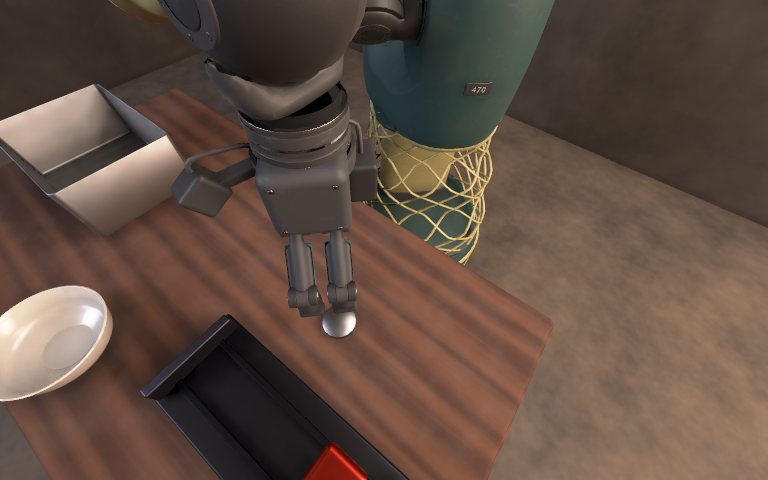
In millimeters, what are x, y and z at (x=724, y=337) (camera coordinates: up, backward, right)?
(-409, -1274, 1427)

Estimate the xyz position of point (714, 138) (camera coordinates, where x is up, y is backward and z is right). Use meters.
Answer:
(0.508, -1.521, 1.654)

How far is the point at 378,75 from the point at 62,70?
2216 mm

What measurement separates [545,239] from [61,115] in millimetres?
1730

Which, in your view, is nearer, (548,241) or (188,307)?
(188,307)

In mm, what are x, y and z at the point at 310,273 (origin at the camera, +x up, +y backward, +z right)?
(-26, -235, -57)

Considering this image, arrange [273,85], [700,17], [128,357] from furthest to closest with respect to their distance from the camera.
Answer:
[700,17], [128,357], [273,85]

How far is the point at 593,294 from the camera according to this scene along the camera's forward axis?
1356 millimetres

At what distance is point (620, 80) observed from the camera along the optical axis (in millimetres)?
1594

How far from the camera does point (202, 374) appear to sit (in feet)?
1.43

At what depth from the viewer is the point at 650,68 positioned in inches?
58.86

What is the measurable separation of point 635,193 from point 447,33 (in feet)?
5.72

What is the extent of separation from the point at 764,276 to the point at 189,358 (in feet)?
7.64

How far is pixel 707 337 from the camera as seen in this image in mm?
1270

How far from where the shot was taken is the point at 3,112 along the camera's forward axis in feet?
5.61

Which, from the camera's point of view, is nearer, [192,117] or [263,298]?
[263,298]

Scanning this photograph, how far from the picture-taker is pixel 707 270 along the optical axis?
4.778ft

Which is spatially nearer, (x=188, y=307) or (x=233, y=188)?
(x=188, y=307)

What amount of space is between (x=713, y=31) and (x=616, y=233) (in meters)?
0.92

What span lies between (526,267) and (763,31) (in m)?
1.31

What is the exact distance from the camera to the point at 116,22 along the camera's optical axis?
6.188 ft

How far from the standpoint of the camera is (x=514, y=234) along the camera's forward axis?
1.52 meters

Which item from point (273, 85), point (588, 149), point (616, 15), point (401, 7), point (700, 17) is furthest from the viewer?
point (588, 149)
